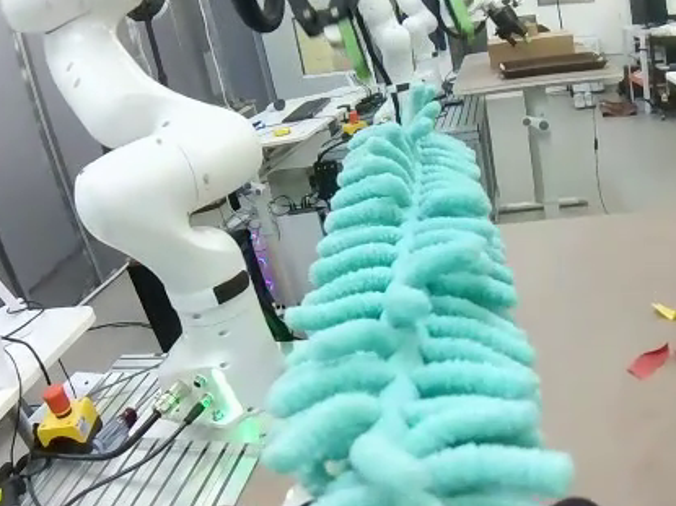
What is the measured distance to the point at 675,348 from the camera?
488 mm

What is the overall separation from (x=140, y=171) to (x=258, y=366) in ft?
1.011

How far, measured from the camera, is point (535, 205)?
3.089m

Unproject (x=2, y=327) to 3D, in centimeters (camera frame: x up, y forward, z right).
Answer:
(-13.8, 101.9, -66.5)

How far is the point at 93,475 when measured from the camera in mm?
744

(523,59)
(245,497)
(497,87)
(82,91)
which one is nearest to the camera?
(245,497)

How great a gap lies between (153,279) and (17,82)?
2327mm

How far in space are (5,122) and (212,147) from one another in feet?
11.788

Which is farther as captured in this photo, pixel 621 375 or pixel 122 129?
pixel 122 129

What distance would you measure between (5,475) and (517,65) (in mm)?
1977

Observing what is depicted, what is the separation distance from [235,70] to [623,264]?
5.694 metres

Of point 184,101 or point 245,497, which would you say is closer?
point 245,497

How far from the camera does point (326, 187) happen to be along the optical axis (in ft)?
7.324

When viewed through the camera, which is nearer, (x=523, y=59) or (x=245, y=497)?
(x=245, y=497)

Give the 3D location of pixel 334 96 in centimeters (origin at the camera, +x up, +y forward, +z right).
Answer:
(77.7, 284.4, -2.3)

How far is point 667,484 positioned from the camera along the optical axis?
35.6 cm

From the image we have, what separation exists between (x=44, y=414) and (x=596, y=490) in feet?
2.776

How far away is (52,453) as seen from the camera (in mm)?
792

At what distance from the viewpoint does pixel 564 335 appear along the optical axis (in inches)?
22.00

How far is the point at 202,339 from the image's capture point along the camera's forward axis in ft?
2.489

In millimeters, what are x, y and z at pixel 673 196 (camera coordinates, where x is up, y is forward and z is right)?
(337, 2866, 1849)

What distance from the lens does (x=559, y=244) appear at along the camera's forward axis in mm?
743

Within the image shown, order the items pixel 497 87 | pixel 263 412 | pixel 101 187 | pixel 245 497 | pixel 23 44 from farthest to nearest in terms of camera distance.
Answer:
pixel 23 44
pixel 497 87
pixel 263 412
pixel 101 187
pixel 245 497
